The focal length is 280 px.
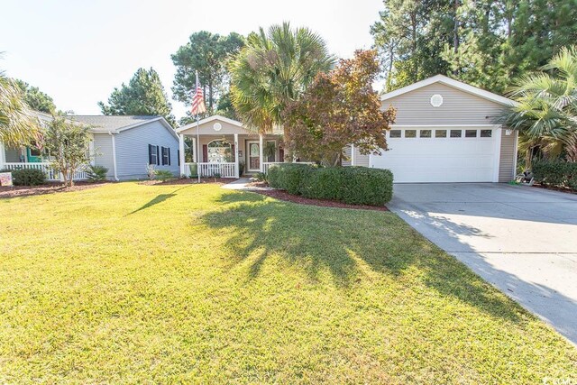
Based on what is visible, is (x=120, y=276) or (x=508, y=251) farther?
(x=508, y=251)

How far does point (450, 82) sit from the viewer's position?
39.3 feet

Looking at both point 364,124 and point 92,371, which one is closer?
point 92,371

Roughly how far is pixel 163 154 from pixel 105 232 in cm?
1818

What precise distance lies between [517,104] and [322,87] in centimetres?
944

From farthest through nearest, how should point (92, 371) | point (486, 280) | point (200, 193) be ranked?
point (200, 193) → point (486, 280) → point (92, 371)

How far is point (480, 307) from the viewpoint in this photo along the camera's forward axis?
106 inches

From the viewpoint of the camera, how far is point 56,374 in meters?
1.93

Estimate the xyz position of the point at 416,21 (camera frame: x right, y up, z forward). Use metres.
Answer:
(9.80, 13.16, 21.53)

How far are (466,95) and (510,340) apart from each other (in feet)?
41.7

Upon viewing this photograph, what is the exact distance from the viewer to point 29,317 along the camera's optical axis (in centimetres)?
252

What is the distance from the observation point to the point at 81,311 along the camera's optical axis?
2615mm

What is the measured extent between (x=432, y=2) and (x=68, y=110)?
24.5 metres

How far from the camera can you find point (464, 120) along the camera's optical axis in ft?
39.5

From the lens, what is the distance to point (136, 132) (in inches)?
679

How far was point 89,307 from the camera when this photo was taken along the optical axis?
2682 millimetres

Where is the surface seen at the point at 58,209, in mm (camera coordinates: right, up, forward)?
(-5637, -419, 6859)

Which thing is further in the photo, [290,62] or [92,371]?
[290,62]

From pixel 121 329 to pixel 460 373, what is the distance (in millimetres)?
2644

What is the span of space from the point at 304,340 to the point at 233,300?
0.88 m

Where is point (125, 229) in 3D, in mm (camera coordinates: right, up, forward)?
(-2957, -672, 5094)

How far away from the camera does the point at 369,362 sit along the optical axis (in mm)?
2037

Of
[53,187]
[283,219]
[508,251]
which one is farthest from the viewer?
[53,187]
